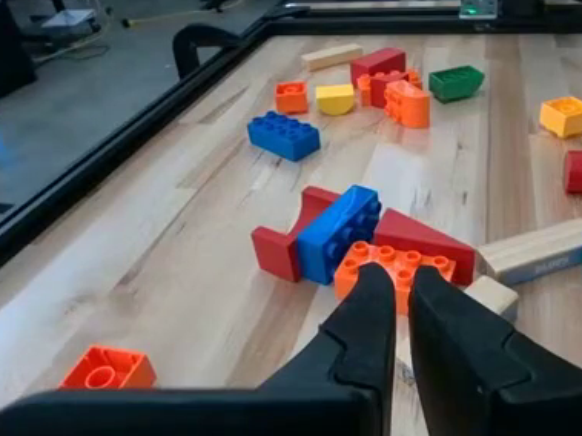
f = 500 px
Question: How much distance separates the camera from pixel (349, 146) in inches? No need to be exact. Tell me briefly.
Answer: 17 in, roughly.

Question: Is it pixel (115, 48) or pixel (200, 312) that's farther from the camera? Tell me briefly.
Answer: That would be pixel (115, 48).

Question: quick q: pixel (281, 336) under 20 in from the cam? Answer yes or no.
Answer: Yes.

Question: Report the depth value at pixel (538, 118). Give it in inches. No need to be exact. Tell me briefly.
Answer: I'd say 17 in.

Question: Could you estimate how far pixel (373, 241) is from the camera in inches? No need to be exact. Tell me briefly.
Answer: It's roughly 12 in from the lens.

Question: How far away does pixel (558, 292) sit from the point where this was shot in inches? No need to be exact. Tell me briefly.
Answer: It's roughly 11 in from the lens.

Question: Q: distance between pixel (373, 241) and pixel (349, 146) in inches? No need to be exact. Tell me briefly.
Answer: I get 6 in.

